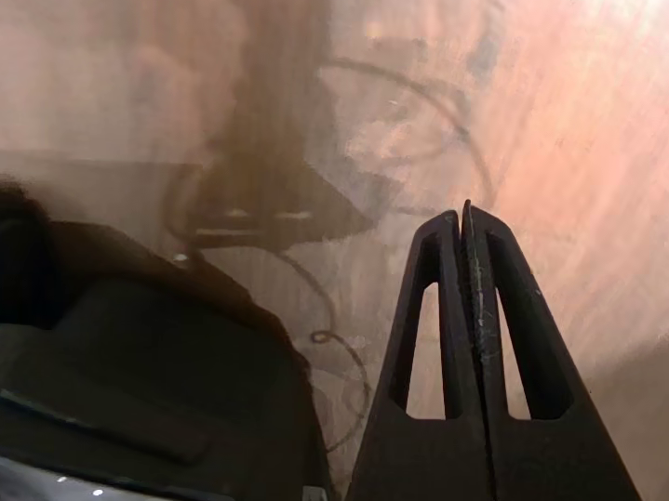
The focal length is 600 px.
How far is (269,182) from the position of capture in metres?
0.484

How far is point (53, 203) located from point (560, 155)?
408mm

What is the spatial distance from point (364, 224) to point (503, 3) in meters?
0.203

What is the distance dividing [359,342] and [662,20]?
381 millimetres

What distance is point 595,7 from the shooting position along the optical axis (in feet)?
1.220

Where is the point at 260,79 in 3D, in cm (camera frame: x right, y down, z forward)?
(-5.1, -12.0, 42.9)

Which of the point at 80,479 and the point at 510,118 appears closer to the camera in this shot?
the point at 80,479

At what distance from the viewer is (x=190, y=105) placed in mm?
448

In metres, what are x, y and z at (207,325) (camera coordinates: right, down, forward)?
(-0.104, 0.063, 0.522)

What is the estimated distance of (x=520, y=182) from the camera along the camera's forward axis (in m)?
0.461

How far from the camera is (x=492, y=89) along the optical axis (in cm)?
41.4

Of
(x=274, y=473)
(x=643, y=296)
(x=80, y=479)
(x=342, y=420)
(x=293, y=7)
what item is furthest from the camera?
(x=342, y=420)

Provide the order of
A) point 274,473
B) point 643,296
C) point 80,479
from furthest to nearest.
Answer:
point 643,296 → point 274,473 → point 80,479

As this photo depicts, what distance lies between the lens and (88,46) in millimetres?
429

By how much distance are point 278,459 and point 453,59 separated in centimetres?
33.2

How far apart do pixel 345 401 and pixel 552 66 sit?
1.348 ft

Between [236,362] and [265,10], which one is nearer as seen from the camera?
[265,10]

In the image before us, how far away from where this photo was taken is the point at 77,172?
0.497 metres

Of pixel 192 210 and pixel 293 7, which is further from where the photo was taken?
pixel 192 210

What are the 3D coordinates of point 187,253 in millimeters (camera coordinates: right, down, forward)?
(-125, 2, 541)

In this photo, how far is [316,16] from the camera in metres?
0.396

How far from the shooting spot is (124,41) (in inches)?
16.69

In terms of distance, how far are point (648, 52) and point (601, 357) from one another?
1.043ft
